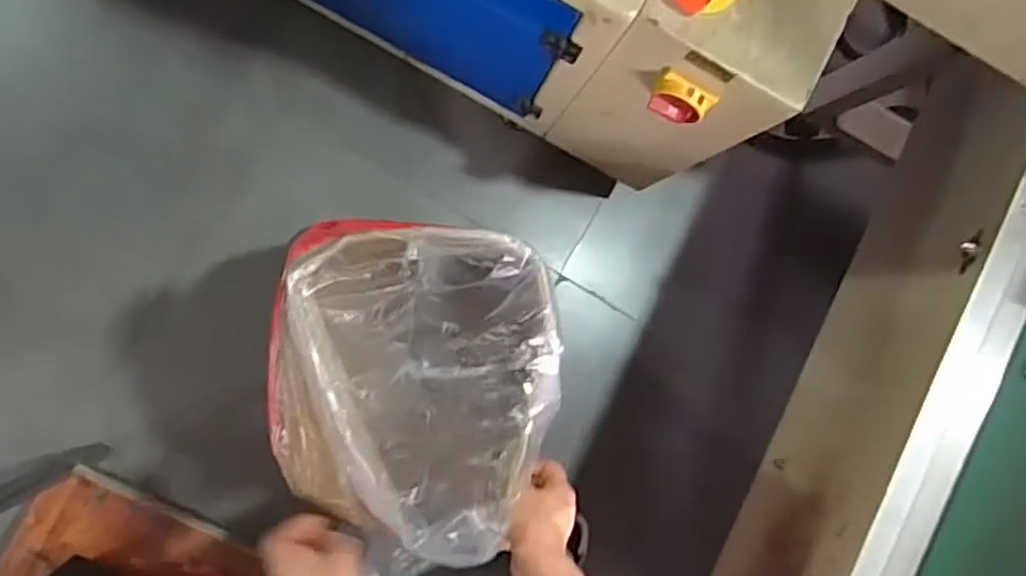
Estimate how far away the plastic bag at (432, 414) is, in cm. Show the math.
Endpoints: (408, 222), (408, 563)
Real size ≈ 26.8 cm
Apparent size = 563 - 222 = 341 px
Focal length ≈ 680 px
Depth = focal length * real size / apparent size = 680 * 26.8 / 341 = 53.4 cm
